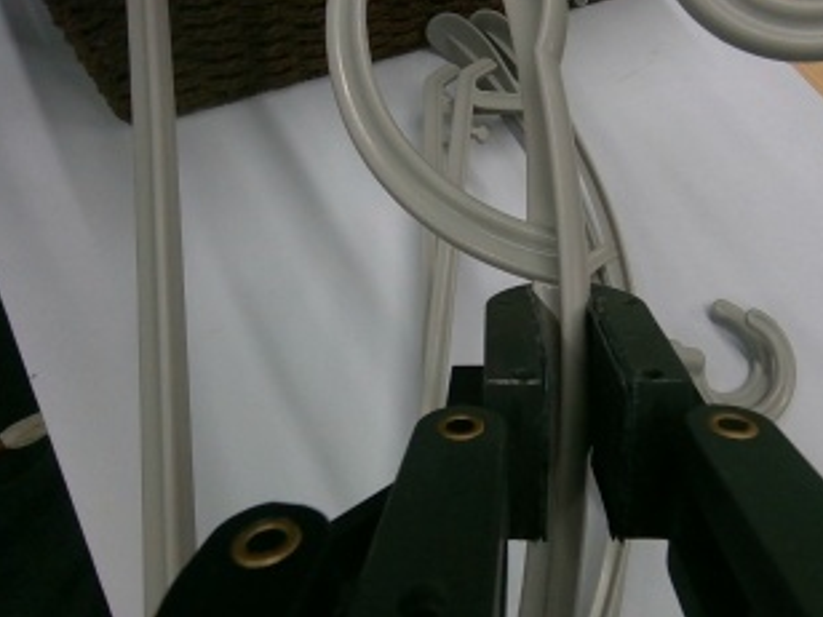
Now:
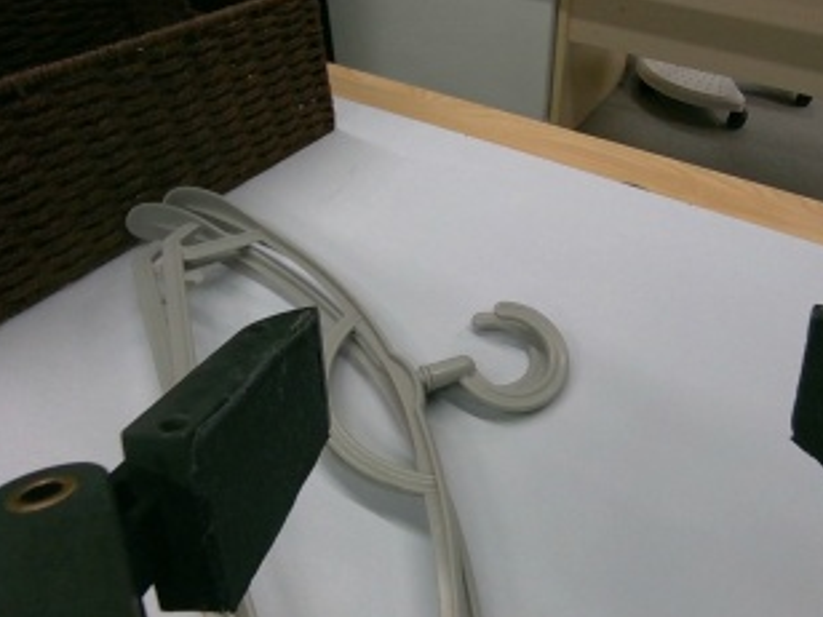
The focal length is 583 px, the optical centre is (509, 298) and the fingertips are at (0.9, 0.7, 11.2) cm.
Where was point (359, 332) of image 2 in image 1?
[608, 271]
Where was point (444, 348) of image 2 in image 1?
[676, 320]
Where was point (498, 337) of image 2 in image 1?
[729, 335]
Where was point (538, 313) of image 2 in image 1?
[784, 337]
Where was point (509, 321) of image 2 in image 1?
[750, 327]
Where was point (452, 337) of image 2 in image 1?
[686, 311]
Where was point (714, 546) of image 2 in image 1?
out of view
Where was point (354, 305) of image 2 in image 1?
[615, 239]
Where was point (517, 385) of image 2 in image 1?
[730, 397]
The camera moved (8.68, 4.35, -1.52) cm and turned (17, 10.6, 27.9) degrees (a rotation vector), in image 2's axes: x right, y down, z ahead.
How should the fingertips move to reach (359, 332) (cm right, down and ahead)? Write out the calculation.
Match in image 1: (608, 271)
Lens distortion: small
With the camera's turn undone = (608, 271) rotated by (-17, -10.6, -27.9) degrees = (521, 422)
Shift in x = 521 - 359 = 162 px
Pixels from centre = 521 - 509 = 12 px
Depth = (focal length * move right - pixels from centre * move ahead) / shift = (583 * 8.68 - 12 * (-1.52)) / 162 = (5060.44 - (-18.24)) / 162 = 5078.68 / 162 = 31.3 cm
Right of the camera = (x - centre x) * depth / focal length = (359 - 509) * 31.3 / 583 = -8.1 cm
Down from the camera = (y - centre y) * depth / focal length = (332 - 298) * 31.3 / 583 = 1.8 cm
From the fingertips = (right, down, depth) - fingertips = (-8.1, 1.8, 31.3) - (0.9, 0.7, 11.2) = (-9.0, 1.1, 20.1) cm
Would closing now pinch that exact spot? no
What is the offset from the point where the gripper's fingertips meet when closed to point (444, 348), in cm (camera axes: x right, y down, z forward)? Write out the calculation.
Match in image 1: (676, 320)
Lens distortion: small
With the camera's turn undone = (676, 320) rotated by (-17, -10.6, -27.9) degrees = (604, 432)
Shift in x = 604 - 444 = 160 px
Pixels from centre = 604 - 509 = 95 px
Depth = (focal length * move right - pixels from centre * move ahead) / shift = (583 * 8.68 - 95 * (-1.52)) / 160 = (5060.44 - (-144.4)) / 160 = 5204.84 / 160 = 32.5 cm
Right of the camera = (x - centre x) * depth / focal length = (444 - 509) * 32.5 / 583 = -3.6 cm
Down from the camera = (y - centre y) * depth / focal length = (348 - 298) * 32.5 / 583 = 2.8 cm
From the fingertips = (right, down, depth) - fingertips = (-3.6, 2.8, 32.5) - (0.9, 0.7, 11.2) = (-4.5, 2.1, 21.3) cm
Would closing now pinch that exact spot? no
